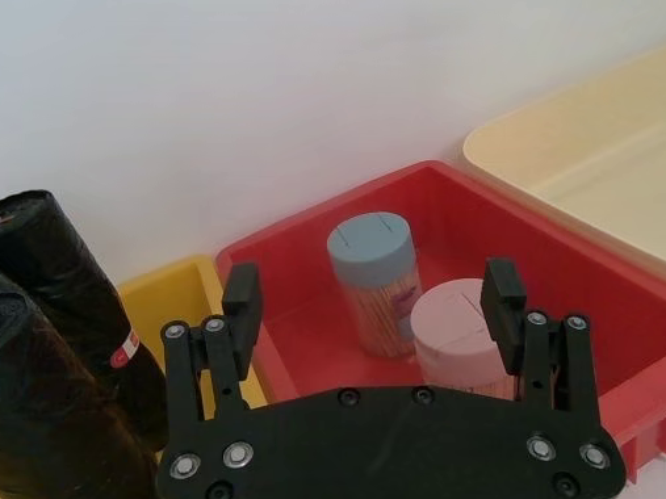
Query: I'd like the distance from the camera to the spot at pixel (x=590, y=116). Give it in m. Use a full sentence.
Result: Seen from the camera, the spot at pixel (x=590, y=116) lies at a depth of 0.451 metres.
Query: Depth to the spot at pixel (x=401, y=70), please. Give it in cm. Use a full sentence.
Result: Seen from the camera, the spot at pixel (x=401, y=70) lies at a depth of 37.4 centimetres.
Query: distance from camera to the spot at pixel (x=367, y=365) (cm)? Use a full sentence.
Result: The camera sees the spot at pixel (x=367, y=365) at a depth of 33.9 centimetres.
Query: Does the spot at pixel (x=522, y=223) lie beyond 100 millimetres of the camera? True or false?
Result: true
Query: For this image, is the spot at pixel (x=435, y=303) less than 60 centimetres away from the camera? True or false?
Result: true
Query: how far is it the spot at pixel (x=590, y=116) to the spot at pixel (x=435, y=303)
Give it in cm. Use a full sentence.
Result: The distance separating the spot at pixel (x=590, y=116) and the spot at pixel (x=435, y=303) is roughly 31.3 centimetres.
